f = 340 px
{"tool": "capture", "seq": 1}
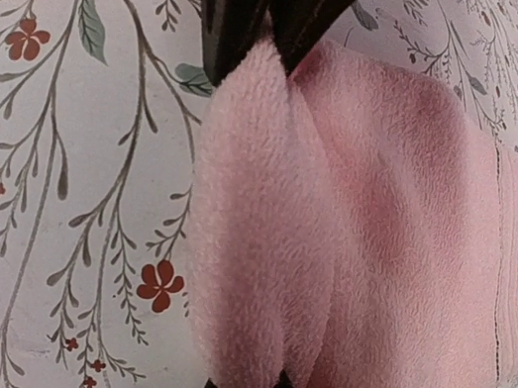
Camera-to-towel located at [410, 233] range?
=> It's about 11.8 cm away.
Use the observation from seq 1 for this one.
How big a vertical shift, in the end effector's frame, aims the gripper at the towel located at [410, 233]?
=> 2.9 cm up in the tool frame.
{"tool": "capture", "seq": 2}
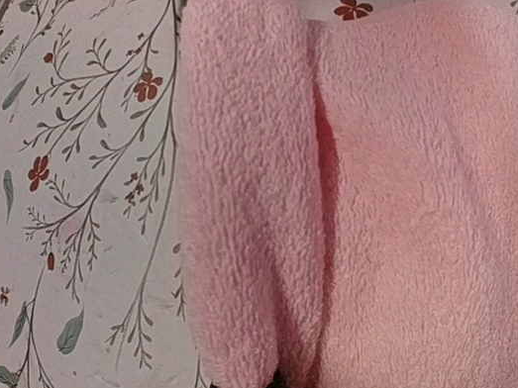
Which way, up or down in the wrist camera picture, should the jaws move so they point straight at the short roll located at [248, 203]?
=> Move the hand up.
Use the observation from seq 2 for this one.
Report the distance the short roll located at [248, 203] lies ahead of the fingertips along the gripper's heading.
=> 1.4 cm forward.
